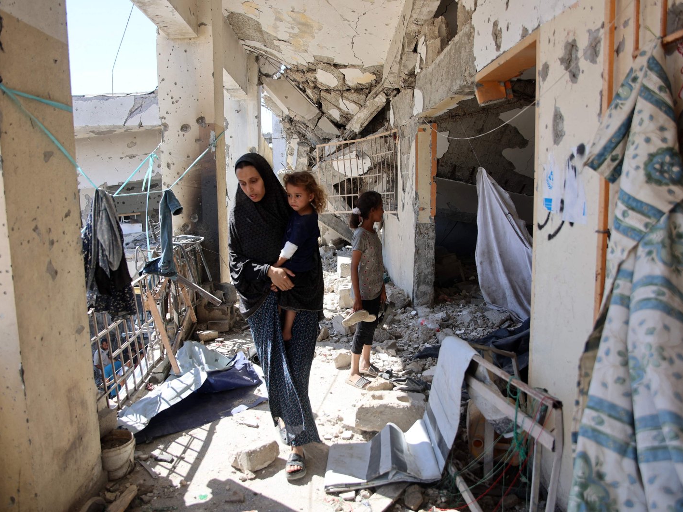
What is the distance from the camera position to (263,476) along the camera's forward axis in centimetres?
245

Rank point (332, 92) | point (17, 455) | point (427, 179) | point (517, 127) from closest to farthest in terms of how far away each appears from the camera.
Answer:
point (17, 455)
point (427, 179)
point (517, 127)
point (332, 92)

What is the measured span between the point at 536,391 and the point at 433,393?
860 millimetres

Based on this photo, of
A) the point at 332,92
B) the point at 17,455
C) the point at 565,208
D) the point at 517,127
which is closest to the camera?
the point at 17,455

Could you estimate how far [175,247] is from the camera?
416cm

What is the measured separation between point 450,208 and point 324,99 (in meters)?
3.26

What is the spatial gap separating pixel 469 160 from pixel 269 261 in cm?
524

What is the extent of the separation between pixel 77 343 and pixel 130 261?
16.4ft

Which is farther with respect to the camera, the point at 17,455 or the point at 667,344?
the point at 17,455

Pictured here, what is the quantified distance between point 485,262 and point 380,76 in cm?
336

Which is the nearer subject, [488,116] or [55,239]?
[55,239]

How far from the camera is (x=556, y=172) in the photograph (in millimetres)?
2191

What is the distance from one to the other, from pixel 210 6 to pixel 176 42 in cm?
52

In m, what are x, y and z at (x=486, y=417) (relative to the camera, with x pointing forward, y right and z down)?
(2.02, 0.63, 0.70)

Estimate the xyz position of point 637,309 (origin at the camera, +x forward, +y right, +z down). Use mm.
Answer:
(1242, 787, 142)

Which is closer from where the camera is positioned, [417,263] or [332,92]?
[417,263]

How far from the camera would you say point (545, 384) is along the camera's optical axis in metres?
2.29

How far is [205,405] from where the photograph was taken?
3244 millimetres

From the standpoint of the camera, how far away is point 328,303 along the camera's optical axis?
20.7 ft

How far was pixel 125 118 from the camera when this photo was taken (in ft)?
32.1

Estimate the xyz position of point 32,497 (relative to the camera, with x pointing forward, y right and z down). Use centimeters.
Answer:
(176, -115, 90)

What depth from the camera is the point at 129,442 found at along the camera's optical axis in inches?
94.6

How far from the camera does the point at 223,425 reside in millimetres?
2983
